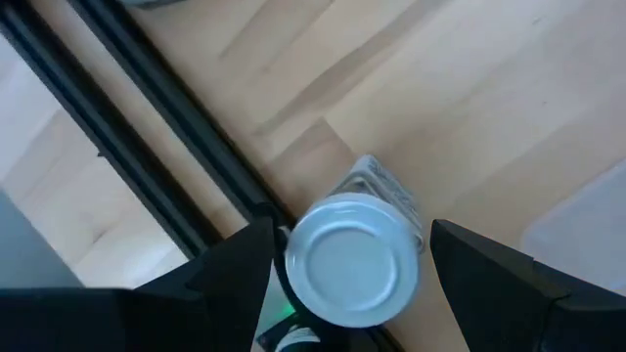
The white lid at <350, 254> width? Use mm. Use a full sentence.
Width-wise, the white lid at <350, 254> comes in at 43 mm.
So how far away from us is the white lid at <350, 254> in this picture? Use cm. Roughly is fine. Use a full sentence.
The distance from the camera to the white lid at <350, 254> is 10 cm.
